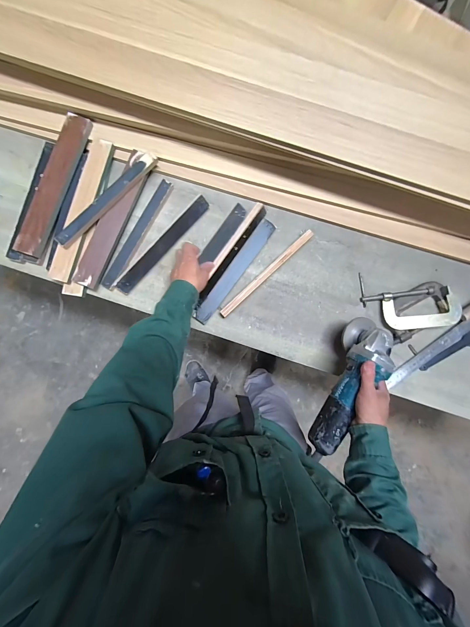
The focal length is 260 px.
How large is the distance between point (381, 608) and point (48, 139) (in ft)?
3.066

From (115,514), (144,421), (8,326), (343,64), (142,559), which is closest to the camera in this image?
(142,559)

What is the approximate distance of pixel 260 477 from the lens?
309mm

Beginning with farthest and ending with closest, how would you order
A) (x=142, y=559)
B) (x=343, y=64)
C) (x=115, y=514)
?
(x=343, y=64) → (x=115, y=514) → (x=142, y=559)

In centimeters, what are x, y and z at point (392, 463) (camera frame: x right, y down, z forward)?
(25.7, 24.5, 42.8)

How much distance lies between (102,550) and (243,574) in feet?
0.355

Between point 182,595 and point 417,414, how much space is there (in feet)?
5.128

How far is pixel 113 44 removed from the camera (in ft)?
1.705

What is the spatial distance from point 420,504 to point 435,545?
165 millimetres

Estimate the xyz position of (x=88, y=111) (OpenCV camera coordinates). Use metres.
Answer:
(-0.341, -0.470, 0.612)

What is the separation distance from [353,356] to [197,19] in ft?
2.541

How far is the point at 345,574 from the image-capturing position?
0.666 feet

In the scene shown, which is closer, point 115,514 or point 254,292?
point 115,514

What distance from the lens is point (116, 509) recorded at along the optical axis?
0.766 ft

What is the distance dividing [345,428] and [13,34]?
1.005 metres

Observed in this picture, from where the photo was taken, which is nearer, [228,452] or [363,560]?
[363,560]

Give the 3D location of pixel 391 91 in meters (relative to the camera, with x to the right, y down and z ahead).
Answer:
(0.309, -0.436, 0.516)

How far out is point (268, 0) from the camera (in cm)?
59.0

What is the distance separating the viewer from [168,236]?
0.625 m

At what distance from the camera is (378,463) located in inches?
16.65

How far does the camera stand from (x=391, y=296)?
629 millimetres

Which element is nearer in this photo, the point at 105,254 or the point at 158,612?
the point at 158,612

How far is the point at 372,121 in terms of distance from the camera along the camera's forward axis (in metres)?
0.545
